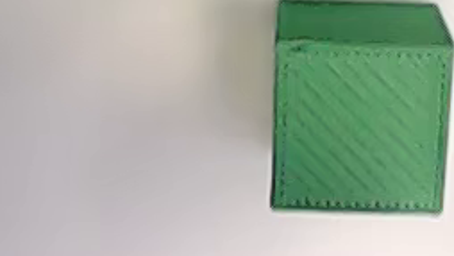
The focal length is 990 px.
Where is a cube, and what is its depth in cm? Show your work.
Location: (363, 85)
Endpoints: (276, 104), (449, 110)
Size in pixels = √((449 − 276)² + (110 − 104)²) = 173 px
Physical size ≈ 2.2 cm
Depth = focal length × physical size ÷ size in pixels = 990 × 2.2 ÷ 173 = 12.6 cm
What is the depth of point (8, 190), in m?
0.145
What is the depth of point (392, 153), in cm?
12.3
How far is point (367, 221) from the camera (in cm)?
14.8
